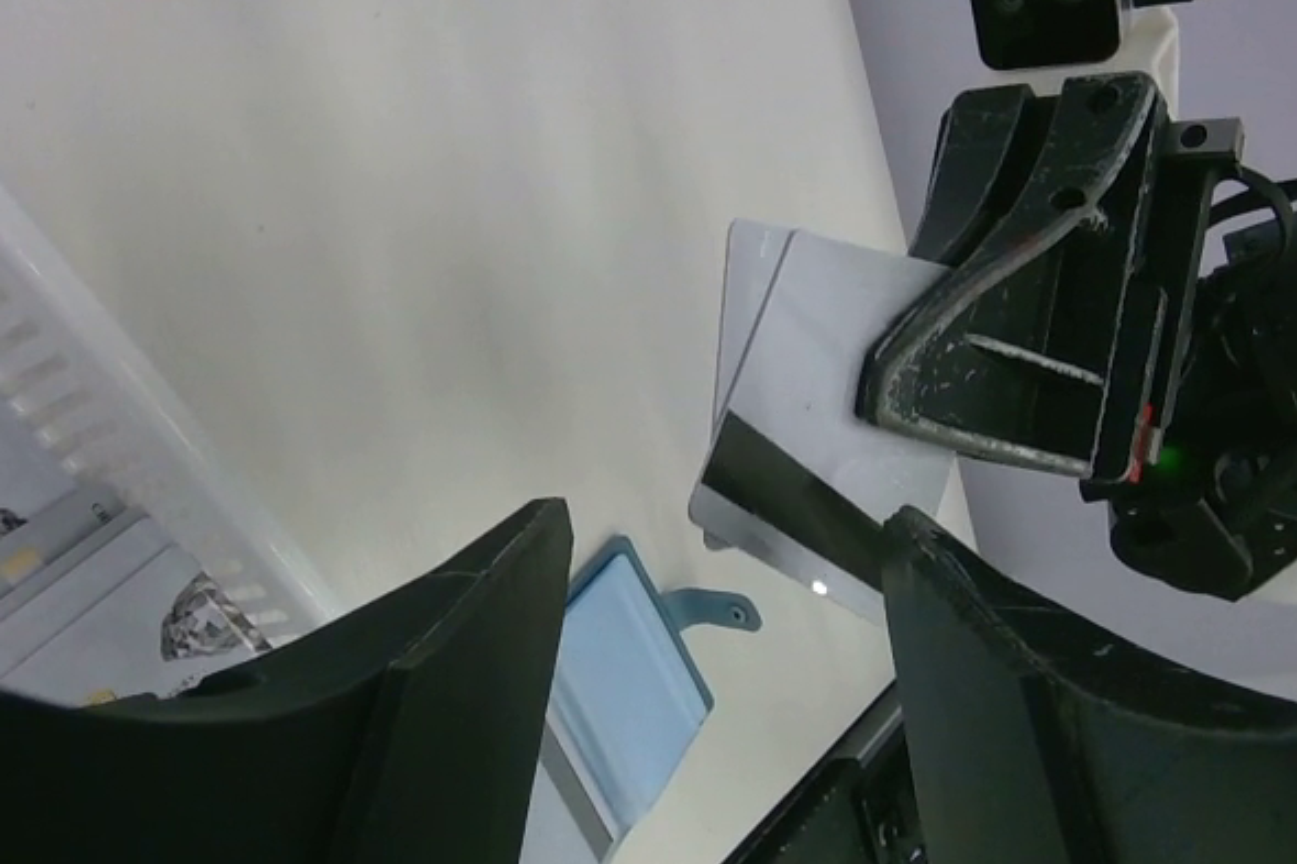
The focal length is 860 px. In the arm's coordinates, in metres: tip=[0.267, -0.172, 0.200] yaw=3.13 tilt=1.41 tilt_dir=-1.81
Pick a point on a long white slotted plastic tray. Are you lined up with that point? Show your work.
Long white slotted plastic tray: at (95, 403)
Spot straight below the gripper: (720, 527)
Gap right in the picture ≈ -0.049 m
Gap up in the picture ≈ 0.053 m
Picture right, in the arm's axes = (cos(yaw), sin(yaw)) = (cos(3.13), sin(3.13)) = (-1.000, 0.012)
Picture up, in the arm's axes = (-sin(yaw), cos(yaw)) = (-0.012, -1.000)
Move = gap right * picture right + gap up * picture up = -0.049 * (-1.000, 0.012) + 0.053 * (-0.012, -1.000) = (0.048, -0.054) m
New position = tip + move = (0.267, -0.172) + (0.048, -0.054) = (0.315, -0.226) m
Length of the move = sqrt(0.048^2 + (-0.054)^2) = 0.072 m
Lined up (within 0.02 m)? 0.072 >= 0.02, so no
